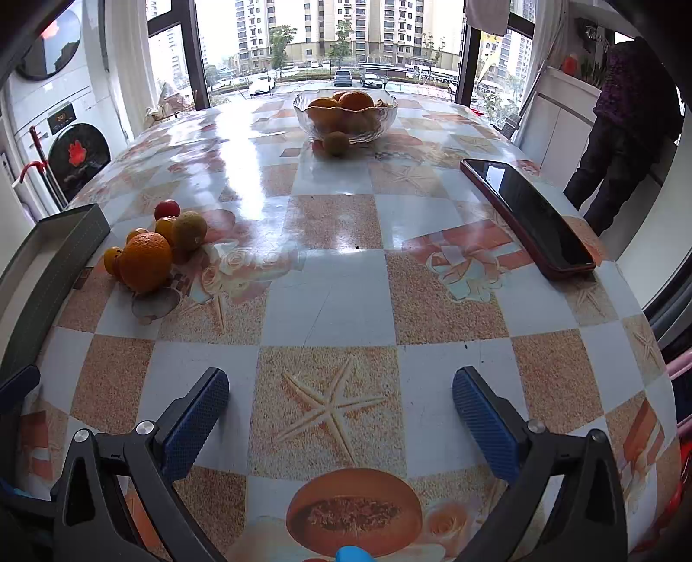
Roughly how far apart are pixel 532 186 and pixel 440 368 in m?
0.24

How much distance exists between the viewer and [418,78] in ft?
7.55

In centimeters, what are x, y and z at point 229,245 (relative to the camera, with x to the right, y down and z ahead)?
(-7.5, -3.4, 16.8)

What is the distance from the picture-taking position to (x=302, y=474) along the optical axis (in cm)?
8.9

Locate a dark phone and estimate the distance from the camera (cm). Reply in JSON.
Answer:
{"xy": [528, 212], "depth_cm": 18.0}

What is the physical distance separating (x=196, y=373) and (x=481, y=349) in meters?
0.14

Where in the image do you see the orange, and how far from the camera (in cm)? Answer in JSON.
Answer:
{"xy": [145, 261], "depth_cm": 12.5}

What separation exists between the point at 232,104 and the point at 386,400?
0.66 metres

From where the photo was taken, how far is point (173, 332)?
0.13m

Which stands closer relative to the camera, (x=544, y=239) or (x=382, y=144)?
(x=544, y=239)

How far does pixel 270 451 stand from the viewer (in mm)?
95

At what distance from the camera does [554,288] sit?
14.4 centimetres

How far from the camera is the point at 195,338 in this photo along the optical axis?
0.414 ft

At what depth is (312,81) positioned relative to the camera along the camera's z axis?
111.00 inches

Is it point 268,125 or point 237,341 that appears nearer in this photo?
point 237,341

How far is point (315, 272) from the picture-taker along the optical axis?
15.2cm

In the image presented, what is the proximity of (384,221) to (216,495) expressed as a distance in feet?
0.62

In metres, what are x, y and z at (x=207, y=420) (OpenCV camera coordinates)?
(-0.051, 0.048, 0.085)

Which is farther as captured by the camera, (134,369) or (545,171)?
(545,171)
